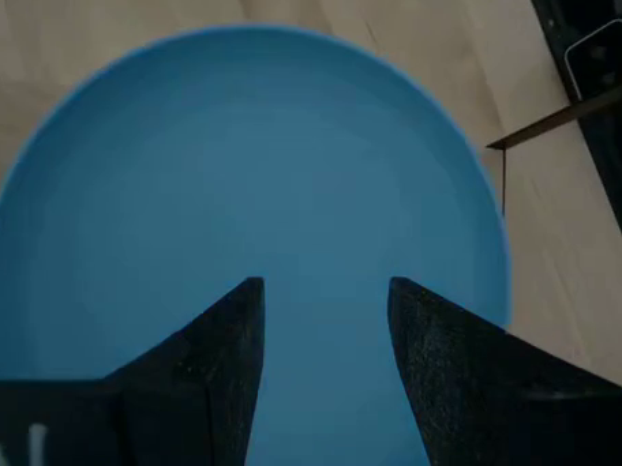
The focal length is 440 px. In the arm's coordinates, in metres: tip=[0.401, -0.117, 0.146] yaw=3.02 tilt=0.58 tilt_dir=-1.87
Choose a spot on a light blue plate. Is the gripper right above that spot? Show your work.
Light blue plate: pixel (250, 154)
Spot straight below the gripper: (291, 312)
Error right in the picture ≈ -0.021 m
Error up in the picture ≈ 0.071 m
Picture right, in the arm's axes = (cos(yaw), sin(yaw)) = (cos(3.02), sin(3.02)) = (-0.993, 0.121)
Picture up, in the arm's axes = (-sin(yaw), cos(yaw)) = (-0.121, -0.993)
Move = error right * picture right + error up * picture up = -0.021 * (-0.993, 0.121) + 0.071 * (-0.121, -0.993) = (0.012, -0.073) m
New position = tip + move = (0.401, -0.117) + (0.012, -0.073) = (0.413, -0.190) m
Length of the move = sqrt(0.012^2 + (-0.073)^2) = 0.074 m
Lined up (within 0.02 m)? 0.074 >= 0.02, so no
